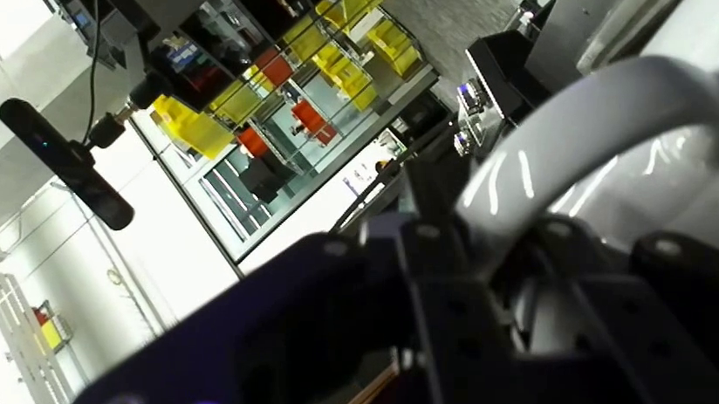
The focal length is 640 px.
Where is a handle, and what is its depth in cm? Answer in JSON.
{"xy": [646, 97], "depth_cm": 11.3}
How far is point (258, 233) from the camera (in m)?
6.19
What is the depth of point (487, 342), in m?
0.09
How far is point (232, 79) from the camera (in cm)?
459.8
